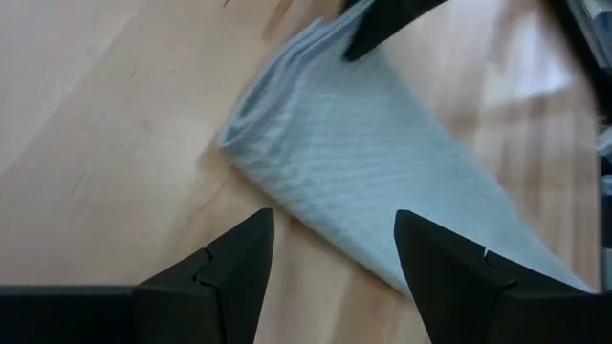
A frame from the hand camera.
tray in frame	NO.
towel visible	YES.
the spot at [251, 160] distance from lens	12.4 centimetres.
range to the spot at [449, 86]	24.0 centimetres.
